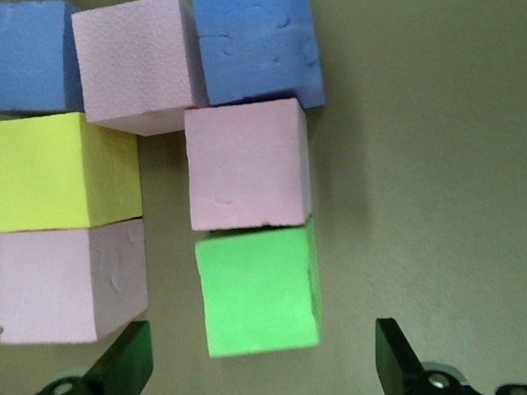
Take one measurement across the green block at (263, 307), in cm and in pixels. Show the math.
Physical size ~ 6.2 cm
Opposite edges: (253, 232), (269, 350)
Size in the image = sqrt((269 - 253)**2 + (350 - 232)**2) = 119 px
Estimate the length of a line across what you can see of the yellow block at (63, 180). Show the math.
Physical size ~ 6.2 cm
Opposite edges: (57, 115), (69, 228)
Size in the image = sqrt((69 - 57)**2 + (228 - 115)**2) = 114 px
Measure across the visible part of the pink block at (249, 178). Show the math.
Physical size ~ 6.2 cm
Opposite edges: (245, 106), (252, 226)
Size in the image = sqrt((252 - 245)**2 + (226 - 106)**2) = 120 px
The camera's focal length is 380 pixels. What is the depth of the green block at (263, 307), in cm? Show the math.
Depth = focal length * physical size / size in the image = 380 * 6.2 / 119 = 19.8 cm
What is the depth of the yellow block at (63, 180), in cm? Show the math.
Depth = focal length * physical size / size in the image = 380 * 6.2 / 114 = 20.7 cm
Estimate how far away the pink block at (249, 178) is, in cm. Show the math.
Depth = focal length * physical size / size in the image = 380 * 6.2 / 120 = 19.6 cm
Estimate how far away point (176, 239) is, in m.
0.262
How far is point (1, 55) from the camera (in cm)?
20.8
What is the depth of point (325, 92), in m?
0.248
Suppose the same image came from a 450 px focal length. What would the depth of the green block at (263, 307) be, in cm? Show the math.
Depth = focal length * physical size / size in the image = 450 * 6.2 / 119 = 23.4 cm
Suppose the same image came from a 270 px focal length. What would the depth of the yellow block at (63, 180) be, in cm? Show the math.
Depth = focal length * physical size / size in the image = 270 * 6.2 / 114 = 14.7 cm
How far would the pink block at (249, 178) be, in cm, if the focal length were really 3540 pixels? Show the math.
Depth = focal length * physical size / size in the image = 3540 * 6.2 / 120 = 182.9 cm
